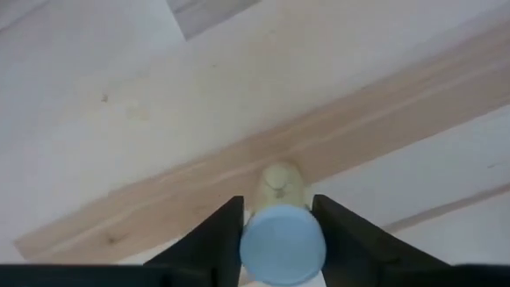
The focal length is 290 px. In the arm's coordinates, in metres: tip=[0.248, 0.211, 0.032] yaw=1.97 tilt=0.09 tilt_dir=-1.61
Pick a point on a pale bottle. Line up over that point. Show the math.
Pale bottle: at (281, 237)
Where the gripper would land: (278, 208)
Offset right in the picture ~ 0.000 m
Offset up in the picture ~ 0.005 m, after correcting for the viewing angle (in raw pixels, the point is below the landing spot)
Picture right, in the arm's axes = (cos(yaw), sin(yaw)) = (cos(1.97), sin(1.97)) = (-0.389, 0.921)
Picture up, in the arm's axes = (-sin(yaw), cos(yaw)) = (-0.921, -0.389)
Move = offset right * picture right + offset up * picture up = 0.000 * (-0.389, 0.921) + 0.005 * (-0.921, -0.389) = (-0.005, -0.002) m
New position = tip + move = (0.248, 0.211) + (-0.005, -0.002) = (0.243, 0.209) m
Length of the move = sqrt((-0.005)**2 + (-0.002)**2) = 0.005 m
Lined up to begin with (within 0.02 m)? 0.005 < 0.02, so yes
